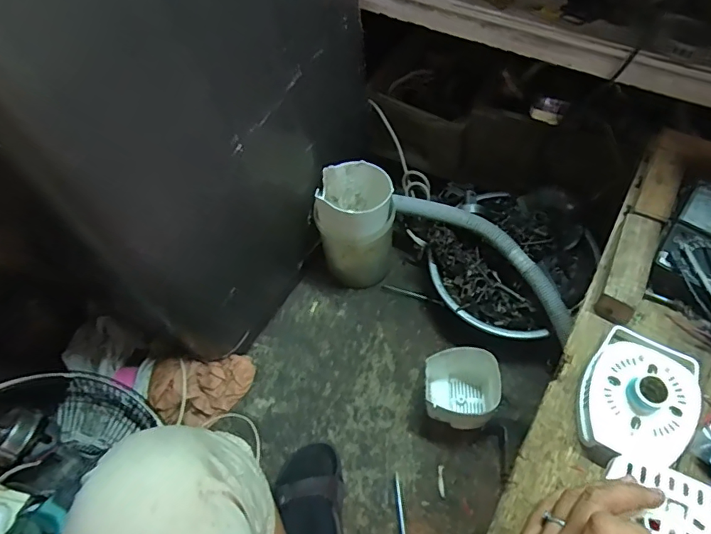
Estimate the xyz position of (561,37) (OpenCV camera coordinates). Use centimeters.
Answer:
(28.9, -32.1, 65.4)

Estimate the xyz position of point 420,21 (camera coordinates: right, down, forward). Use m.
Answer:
(0.102, -0.381, 0.742)

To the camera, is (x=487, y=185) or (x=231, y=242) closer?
(x=231, y=242)

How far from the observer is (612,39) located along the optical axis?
64.0 cm

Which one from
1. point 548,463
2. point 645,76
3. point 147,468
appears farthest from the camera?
point 645,76

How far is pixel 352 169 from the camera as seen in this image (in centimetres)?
84.3

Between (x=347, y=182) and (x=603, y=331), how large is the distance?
49.7 cm

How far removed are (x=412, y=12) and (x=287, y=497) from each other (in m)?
0.752

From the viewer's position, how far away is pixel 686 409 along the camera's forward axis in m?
0.446

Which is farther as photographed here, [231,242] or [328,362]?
[328,362]

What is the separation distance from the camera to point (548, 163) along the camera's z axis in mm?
828

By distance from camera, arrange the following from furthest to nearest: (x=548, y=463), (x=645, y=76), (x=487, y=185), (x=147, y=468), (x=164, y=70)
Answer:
(x=487, y=185) > (x=645, y=76) > (x=164, y=70) > (x=548, y=463) > (x=147, y=468)

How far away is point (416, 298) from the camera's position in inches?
36.61

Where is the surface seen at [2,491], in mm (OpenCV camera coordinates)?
(-467, 298, 697)

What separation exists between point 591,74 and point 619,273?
321 millimetres

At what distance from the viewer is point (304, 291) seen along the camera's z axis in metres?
0.963

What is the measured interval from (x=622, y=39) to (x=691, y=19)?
89 mm

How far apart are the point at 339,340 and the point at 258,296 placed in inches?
6.57

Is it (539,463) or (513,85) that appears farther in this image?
(513,85)

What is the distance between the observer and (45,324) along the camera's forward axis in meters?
0.973

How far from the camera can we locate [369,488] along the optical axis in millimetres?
777

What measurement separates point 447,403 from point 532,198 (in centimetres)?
39.2

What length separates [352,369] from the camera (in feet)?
2.863
